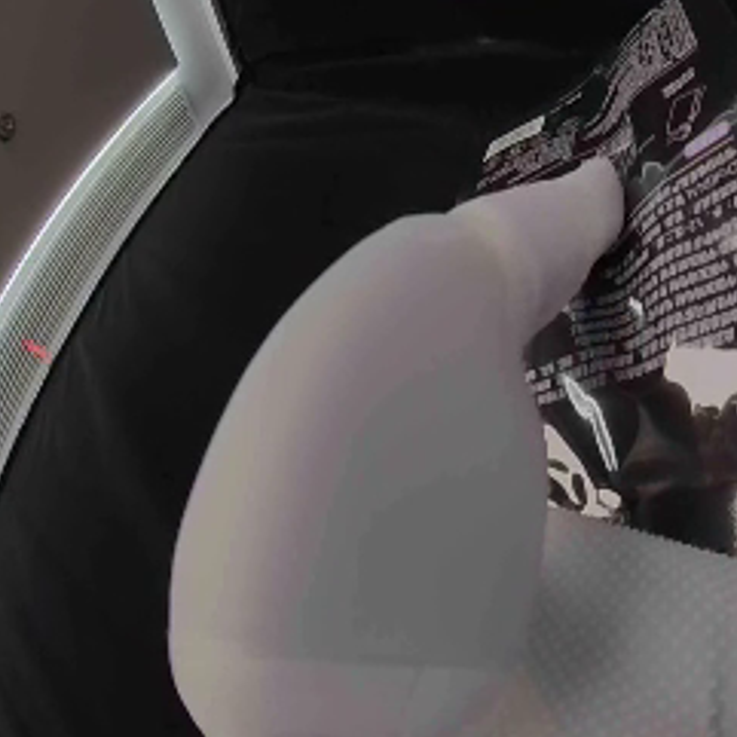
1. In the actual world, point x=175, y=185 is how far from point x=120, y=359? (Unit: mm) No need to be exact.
Roughly 560 mm
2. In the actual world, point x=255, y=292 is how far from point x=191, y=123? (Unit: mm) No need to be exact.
Roughly 784 mm
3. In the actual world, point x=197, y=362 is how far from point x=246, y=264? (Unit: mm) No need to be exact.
Roughly 233 mm
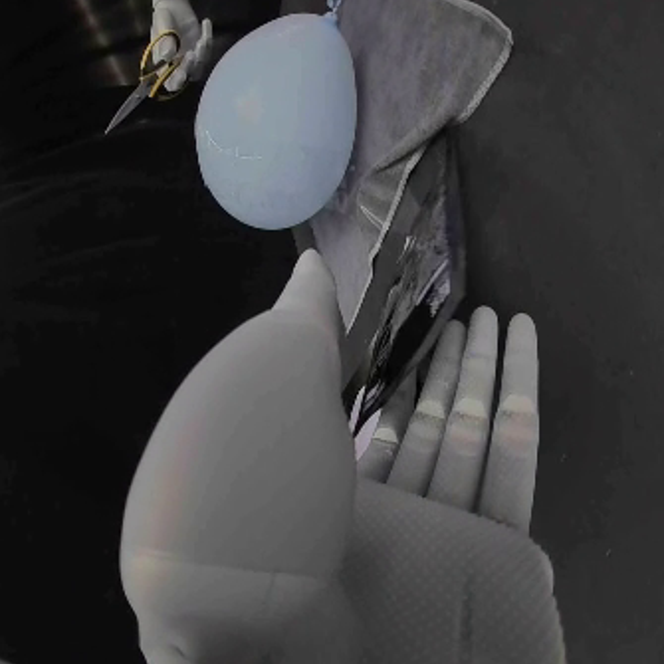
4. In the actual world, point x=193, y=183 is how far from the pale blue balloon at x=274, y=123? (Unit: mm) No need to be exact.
Roughly 939 mm
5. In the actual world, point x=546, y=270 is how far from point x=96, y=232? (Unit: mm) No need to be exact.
Roughly 1229 mm
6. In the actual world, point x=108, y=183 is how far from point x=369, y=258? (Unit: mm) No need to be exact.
Roughly 1212 mm
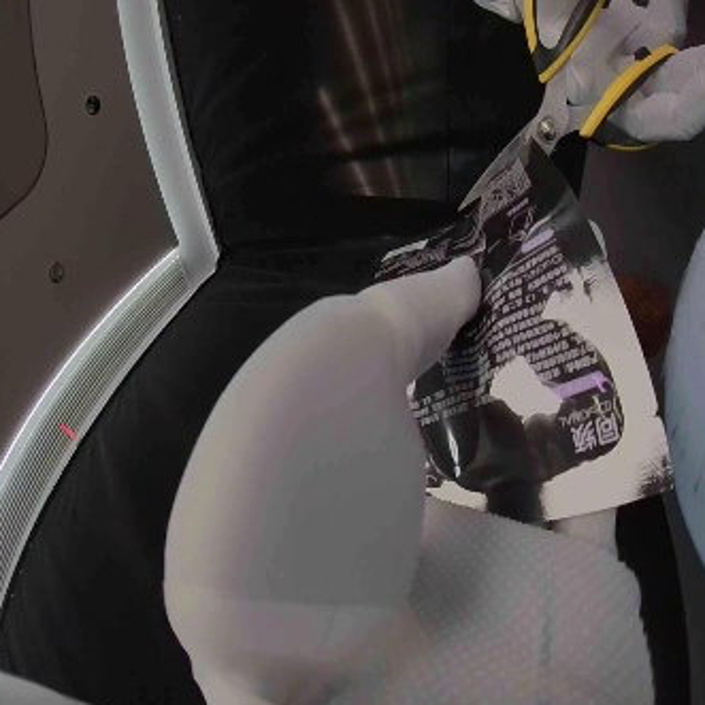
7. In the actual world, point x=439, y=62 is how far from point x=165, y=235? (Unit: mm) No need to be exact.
Roughly 1340 mm
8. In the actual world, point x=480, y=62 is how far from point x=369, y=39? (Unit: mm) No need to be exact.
Roughly 406 mm
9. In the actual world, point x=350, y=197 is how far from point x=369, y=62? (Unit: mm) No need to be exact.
Roughly 460 mm
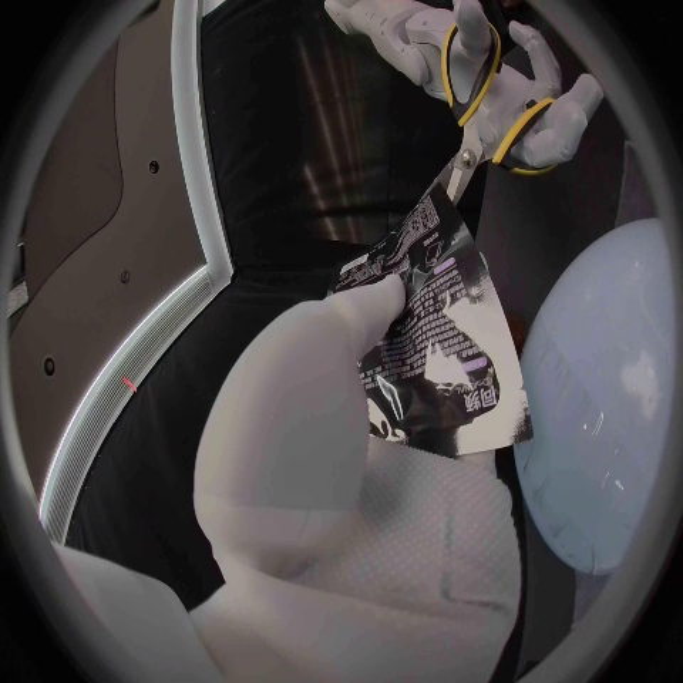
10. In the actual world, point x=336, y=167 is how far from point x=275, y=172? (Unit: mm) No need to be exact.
Roughly 404 mm
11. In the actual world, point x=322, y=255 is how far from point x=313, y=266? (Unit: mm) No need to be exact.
Roughly 102 mm
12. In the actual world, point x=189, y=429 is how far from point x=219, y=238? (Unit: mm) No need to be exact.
Roughly 1050 mm
